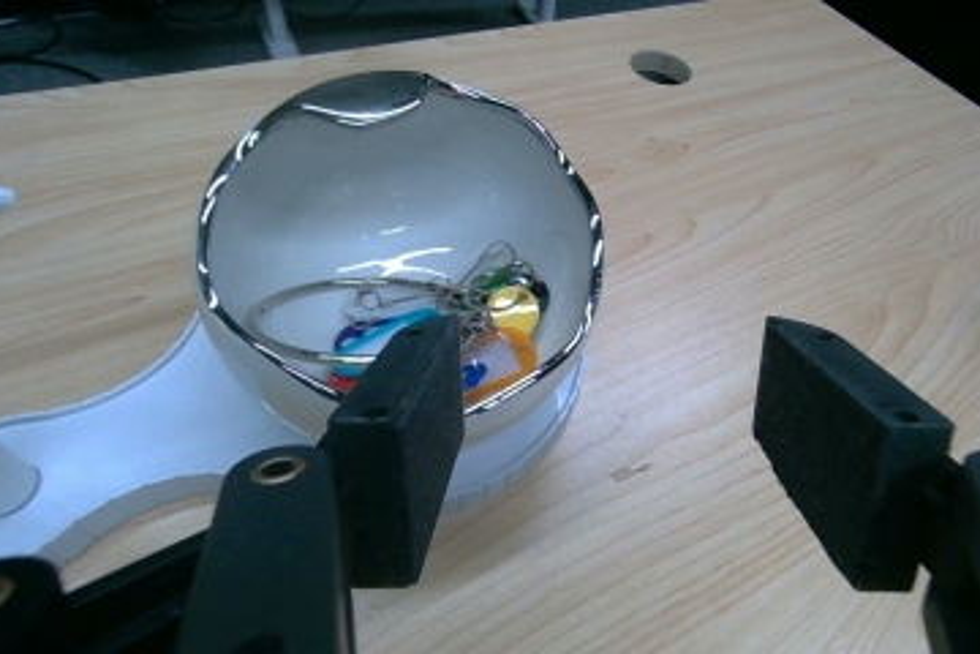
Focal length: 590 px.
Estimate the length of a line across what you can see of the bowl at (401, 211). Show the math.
Actual size ~ 12.2 cm
Edge pixels: (214, 178), (580, 348)
Apparent size = sqrt((580 - 214)**2 + (348 - 178)**2) = 404 px
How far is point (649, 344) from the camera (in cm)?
29.4
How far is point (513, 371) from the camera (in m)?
0.22
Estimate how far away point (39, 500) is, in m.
0.20
